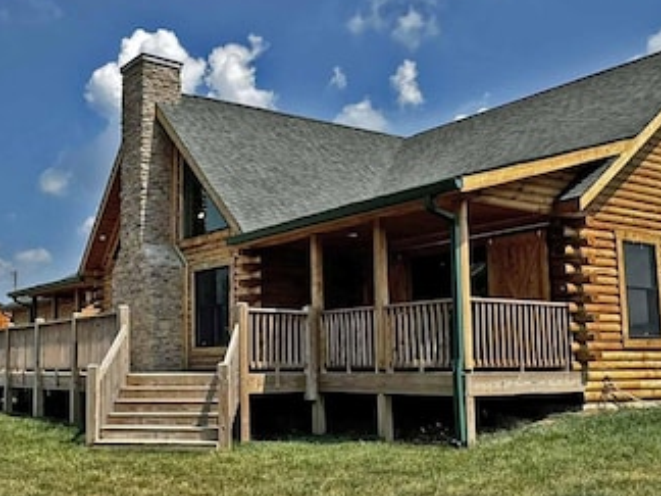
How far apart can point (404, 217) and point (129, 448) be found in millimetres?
5377

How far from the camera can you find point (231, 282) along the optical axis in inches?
626

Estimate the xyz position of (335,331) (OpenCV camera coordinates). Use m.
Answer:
(0.06, 1.29, 12.90)

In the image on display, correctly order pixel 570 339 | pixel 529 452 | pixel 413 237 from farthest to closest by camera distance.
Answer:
pixel 413 237 → pixel 570 339 → pixel 529 452

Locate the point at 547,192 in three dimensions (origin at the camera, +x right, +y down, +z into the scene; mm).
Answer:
(3208, -817, 12912)

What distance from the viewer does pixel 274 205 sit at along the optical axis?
16.1m

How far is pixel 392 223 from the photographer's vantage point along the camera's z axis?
45.8 feet

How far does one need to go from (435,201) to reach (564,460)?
366 centimetres

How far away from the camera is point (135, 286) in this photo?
1730cm

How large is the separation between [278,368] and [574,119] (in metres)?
7.38

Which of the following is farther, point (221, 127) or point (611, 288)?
point (221, 127)

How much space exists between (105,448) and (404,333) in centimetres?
447

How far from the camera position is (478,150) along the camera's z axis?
56.9ft

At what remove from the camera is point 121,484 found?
853 centimetres

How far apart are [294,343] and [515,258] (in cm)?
391

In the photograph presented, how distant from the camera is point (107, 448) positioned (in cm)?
1103

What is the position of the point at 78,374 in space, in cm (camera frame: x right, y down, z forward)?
(-437, 220, 1407)

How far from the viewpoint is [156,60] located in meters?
18.3

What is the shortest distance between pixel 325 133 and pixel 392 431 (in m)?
10.4

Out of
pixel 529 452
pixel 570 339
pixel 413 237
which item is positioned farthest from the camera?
pixel 413 237

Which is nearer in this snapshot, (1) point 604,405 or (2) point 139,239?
(1) point 604,405

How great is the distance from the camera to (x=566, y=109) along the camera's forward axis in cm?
1677

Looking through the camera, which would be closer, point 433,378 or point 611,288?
point 433,378
